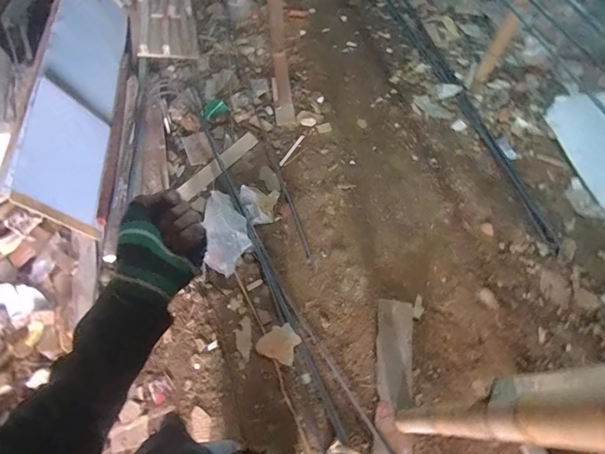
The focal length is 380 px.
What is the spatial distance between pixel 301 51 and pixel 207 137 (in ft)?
2.63

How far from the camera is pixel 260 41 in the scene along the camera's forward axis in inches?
90.97

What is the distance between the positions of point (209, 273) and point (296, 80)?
3.965ft

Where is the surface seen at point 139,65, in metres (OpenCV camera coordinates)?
(-0.901, -0.892, 2.081)

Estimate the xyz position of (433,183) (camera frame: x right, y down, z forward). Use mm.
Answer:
(609, -204, 1751)

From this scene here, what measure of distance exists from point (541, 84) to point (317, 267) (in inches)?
69.38

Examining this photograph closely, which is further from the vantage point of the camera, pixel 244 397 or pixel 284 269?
pixel 284 269

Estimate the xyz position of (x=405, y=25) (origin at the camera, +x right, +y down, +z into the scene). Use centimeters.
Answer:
(67.1, -130.5, 243.5)

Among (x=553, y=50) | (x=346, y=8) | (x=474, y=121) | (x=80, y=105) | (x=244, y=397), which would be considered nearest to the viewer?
(x=244, y=397)

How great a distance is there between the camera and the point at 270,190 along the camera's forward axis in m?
1.73

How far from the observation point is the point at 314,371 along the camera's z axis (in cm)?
133.4

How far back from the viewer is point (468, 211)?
5.488 feet

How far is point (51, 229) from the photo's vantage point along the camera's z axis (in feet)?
5.11

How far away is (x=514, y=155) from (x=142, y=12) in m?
2.29

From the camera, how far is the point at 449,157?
186.2cm

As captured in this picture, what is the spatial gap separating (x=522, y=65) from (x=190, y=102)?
2.03m

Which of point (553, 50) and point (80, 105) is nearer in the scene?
point (80, 105)

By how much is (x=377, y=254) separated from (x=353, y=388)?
0.53m

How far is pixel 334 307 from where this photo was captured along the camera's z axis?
144.8cm

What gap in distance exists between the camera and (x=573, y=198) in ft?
5.81

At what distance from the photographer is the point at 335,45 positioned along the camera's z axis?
229.6 cm

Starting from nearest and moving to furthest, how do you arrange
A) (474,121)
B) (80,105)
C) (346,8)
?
(80,105), (474,121), (346,8)
